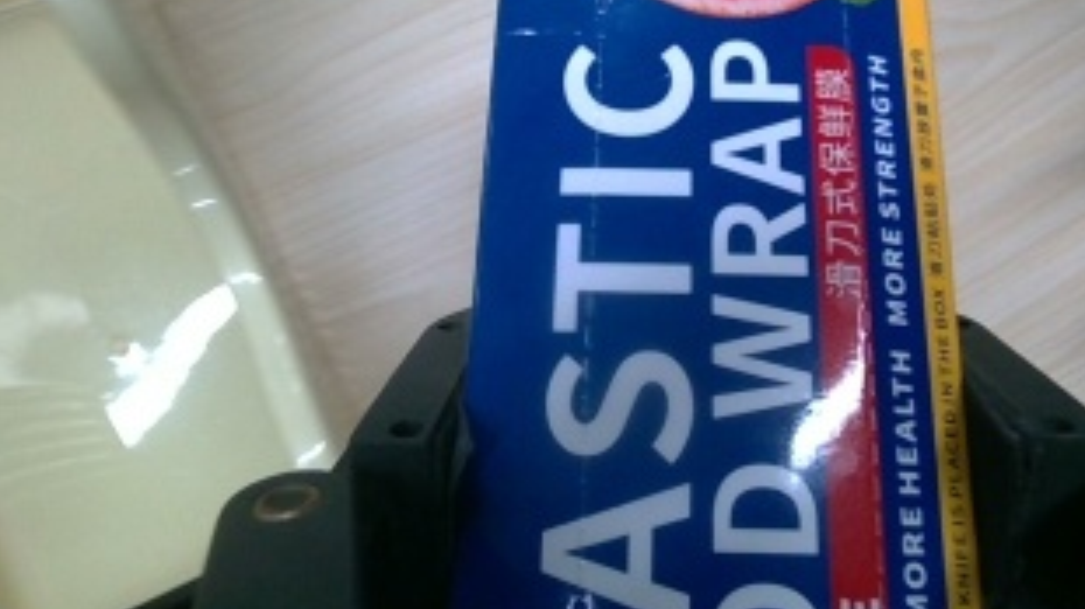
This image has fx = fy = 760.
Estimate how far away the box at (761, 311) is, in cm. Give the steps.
Physical size ≈ 5.7 cm
Edge pixels: (474, 311), (953, 311)
Size in the image = 953 - 474 = 479 px
Depth = focal length * physical size / size in the image = 760 * 5.7 / 479 = 9.0 cm
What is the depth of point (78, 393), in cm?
30.3
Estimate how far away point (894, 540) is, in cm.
8.3
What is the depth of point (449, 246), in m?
0.339
